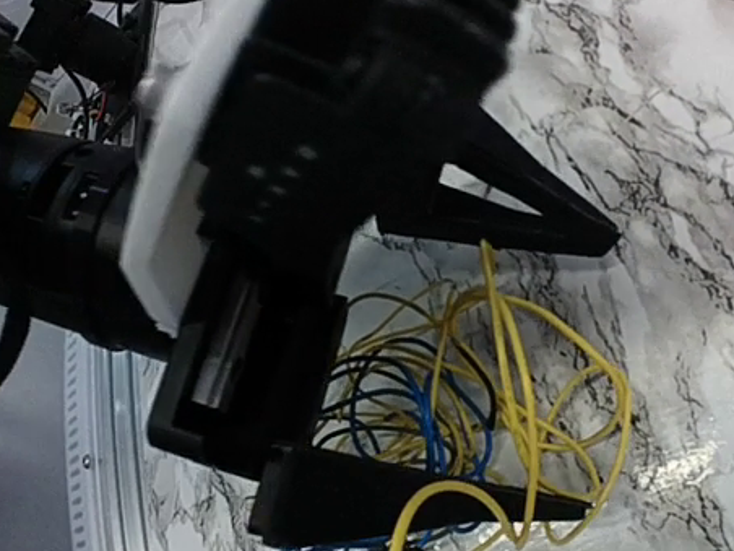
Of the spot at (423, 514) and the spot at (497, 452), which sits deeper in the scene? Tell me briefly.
That would be the spot at (497, 452).
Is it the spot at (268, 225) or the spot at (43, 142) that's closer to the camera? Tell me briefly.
Pretty sure it's the spot at (268, 225).
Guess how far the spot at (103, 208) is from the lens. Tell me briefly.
0.126 m, roughly.
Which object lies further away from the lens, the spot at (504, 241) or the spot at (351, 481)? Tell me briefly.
That would be the spot at (504, 241).
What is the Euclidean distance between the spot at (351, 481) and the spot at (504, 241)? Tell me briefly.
It comes to 0.097 m.
